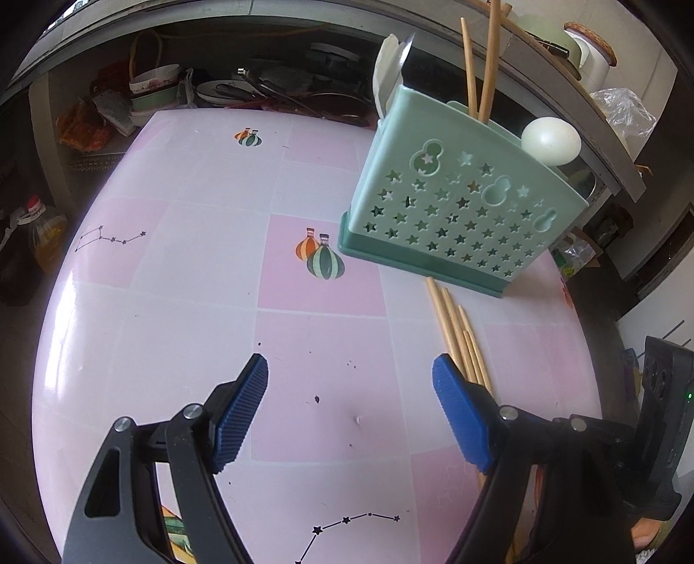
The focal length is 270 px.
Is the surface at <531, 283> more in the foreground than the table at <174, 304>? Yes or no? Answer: no
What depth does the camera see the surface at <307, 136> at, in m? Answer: 0.330 m
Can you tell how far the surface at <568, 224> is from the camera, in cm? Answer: 16.8 cm
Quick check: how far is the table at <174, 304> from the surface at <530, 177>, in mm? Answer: 265 mm
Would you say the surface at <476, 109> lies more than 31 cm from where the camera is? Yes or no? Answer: no
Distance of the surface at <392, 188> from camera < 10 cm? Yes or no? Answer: no
